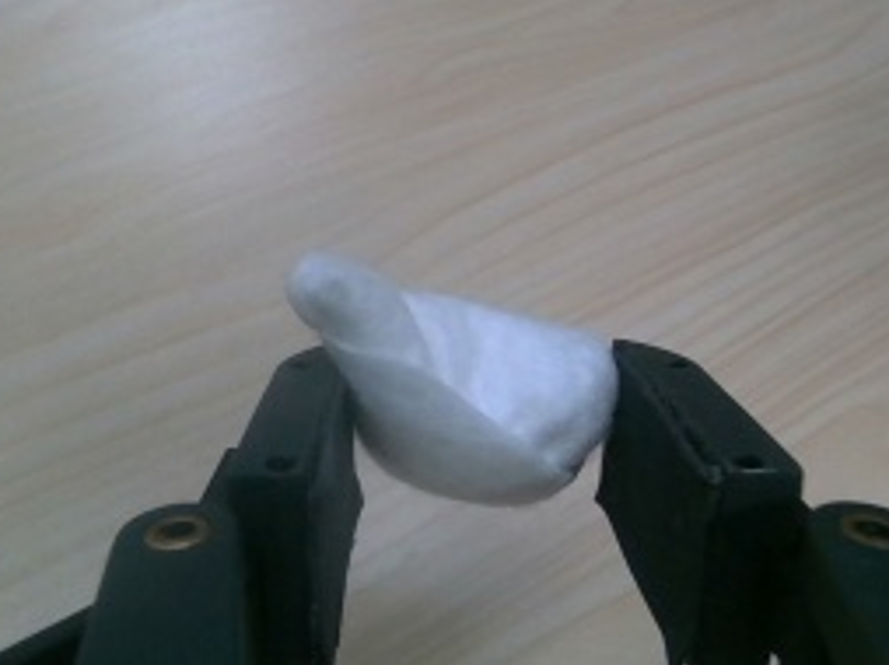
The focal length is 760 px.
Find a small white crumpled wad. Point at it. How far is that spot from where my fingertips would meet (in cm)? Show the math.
Where the fingertips would meet: at (474, 407), depth ≈ 11.4 cm
Small white crumpled wad: at (463, 397), depth ≈ 9.3 cm
Forward = object depth - fingertip depth = 9.3 - 11.4 = -2.1 cm
Right of the fingertips ≈ -0.3 cm
Down from the fingertips ≈ -0.3 cm
Straight-line distance = sqrt(forward^2 + right^2 + down^2) = sqrt((-2.1)^2 + (-0.3)^2 + (-0.3)^2) = 2.1 cm
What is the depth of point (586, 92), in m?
0.252
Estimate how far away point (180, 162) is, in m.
0.208
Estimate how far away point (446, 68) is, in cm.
24.8
